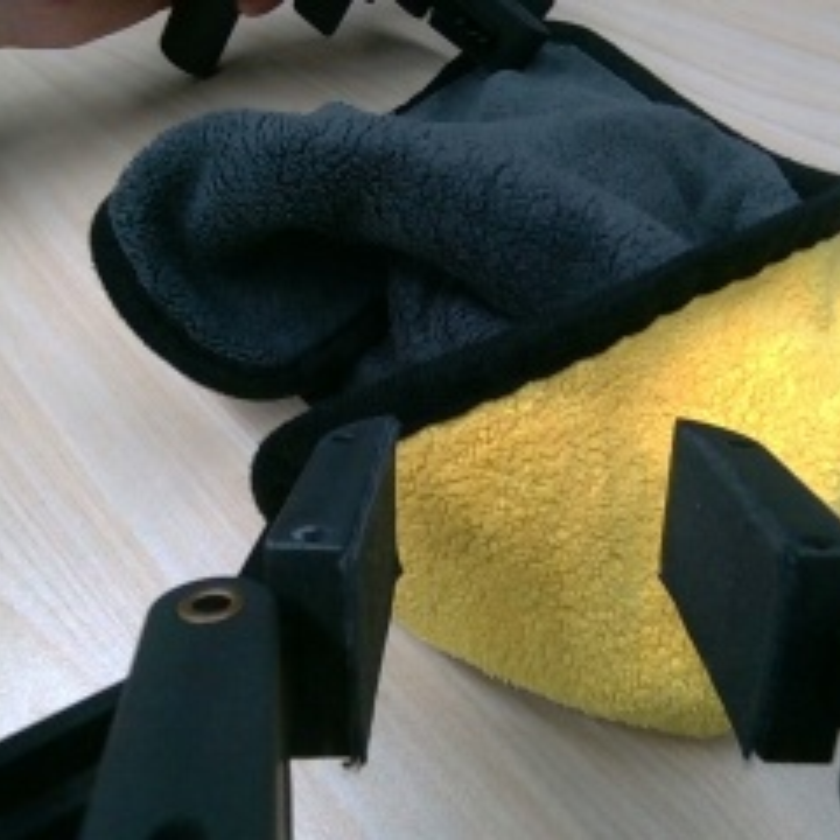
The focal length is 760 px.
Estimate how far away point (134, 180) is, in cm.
16.8
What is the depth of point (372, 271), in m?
0.190
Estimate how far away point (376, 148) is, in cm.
15.6
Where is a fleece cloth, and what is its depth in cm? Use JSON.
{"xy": [414, 260], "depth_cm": 17.7}
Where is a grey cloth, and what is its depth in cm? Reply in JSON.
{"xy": [446, 218], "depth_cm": 15.9}
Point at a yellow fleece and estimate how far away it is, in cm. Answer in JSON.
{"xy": [533, 477], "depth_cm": 13.3}
